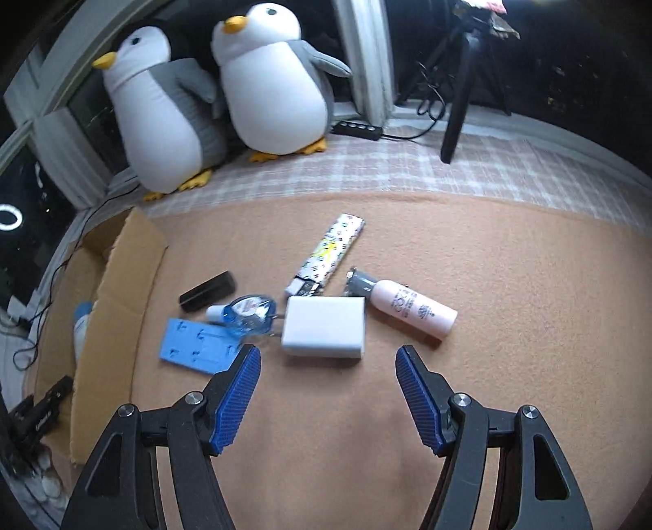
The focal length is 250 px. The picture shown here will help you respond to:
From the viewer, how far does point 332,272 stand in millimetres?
182

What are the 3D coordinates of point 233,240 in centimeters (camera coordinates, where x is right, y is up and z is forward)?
(-9.0, 4.1, 22.8)

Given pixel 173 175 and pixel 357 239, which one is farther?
pixel 173 175

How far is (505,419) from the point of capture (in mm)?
54

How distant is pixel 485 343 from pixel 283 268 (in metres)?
0.16

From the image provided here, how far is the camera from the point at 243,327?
0.543 feet

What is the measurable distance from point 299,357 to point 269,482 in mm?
90

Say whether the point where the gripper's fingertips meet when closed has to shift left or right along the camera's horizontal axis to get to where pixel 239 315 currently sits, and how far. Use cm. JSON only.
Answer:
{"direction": "left", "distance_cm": 6.1}

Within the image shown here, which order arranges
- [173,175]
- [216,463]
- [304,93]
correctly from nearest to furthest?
[216,463]
[304,93]
[173,175]

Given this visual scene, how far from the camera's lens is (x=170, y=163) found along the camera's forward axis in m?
0.26

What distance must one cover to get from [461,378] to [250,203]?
249 mm

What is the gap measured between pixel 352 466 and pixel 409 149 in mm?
307

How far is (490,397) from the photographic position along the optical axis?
0.396ft

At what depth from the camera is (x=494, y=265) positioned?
0.16 m

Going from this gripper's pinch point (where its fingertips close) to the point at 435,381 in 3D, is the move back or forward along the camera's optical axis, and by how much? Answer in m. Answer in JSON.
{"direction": "back", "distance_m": 0.055}

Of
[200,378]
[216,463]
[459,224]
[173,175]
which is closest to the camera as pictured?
[216,463]

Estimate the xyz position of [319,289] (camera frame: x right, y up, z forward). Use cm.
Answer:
(-0.6, -0.4, 17.5)

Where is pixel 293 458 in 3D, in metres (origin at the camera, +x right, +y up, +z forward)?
(-0.021, -0.108, 0.127)

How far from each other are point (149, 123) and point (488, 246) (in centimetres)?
40.2

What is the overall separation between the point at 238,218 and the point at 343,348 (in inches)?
7.01

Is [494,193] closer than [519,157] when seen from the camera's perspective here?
Yes

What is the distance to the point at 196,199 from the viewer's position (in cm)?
28.9

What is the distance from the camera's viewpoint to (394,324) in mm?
159

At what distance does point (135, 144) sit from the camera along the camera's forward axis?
234mm

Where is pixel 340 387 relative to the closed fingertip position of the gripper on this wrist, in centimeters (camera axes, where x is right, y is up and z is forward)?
(0.7, -2.8, 1.7)

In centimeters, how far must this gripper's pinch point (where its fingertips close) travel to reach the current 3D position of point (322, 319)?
2.3

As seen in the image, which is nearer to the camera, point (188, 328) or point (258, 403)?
point (258, 403)
